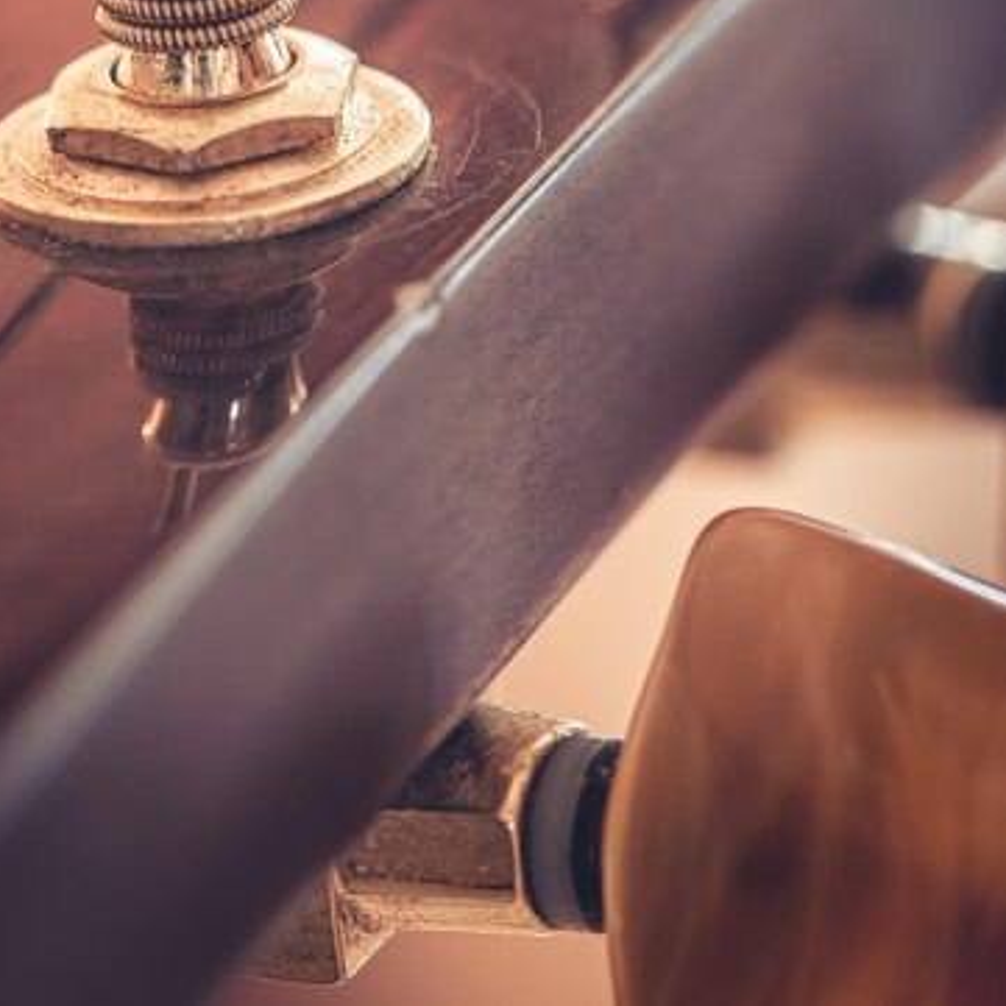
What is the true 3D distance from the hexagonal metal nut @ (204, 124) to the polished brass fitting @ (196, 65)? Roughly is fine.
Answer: 2 mm
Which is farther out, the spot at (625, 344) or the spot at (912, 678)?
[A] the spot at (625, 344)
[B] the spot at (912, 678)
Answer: A
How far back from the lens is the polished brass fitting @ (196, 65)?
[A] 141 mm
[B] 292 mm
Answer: A
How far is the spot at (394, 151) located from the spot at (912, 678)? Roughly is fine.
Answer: 26 mm
